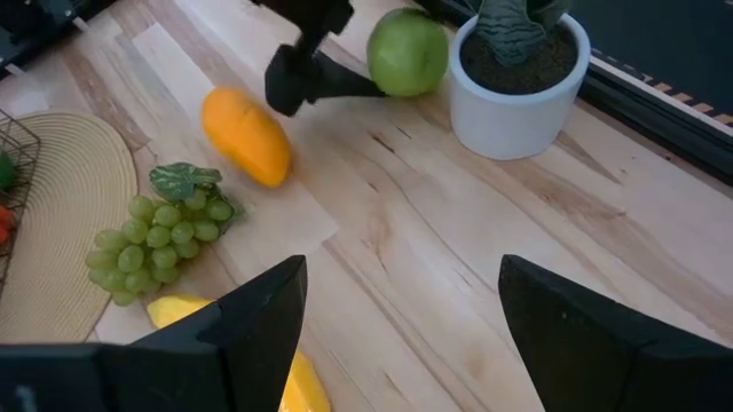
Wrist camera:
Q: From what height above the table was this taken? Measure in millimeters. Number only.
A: 280
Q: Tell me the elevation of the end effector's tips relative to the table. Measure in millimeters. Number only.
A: 173
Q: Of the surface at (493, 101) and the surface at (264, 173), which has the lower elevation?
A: surface at (264, 173)
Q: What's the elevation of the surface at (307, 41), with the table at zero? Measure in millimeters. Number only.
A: 89
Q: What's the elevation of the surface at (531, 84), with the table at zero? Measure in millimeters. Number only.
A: 67
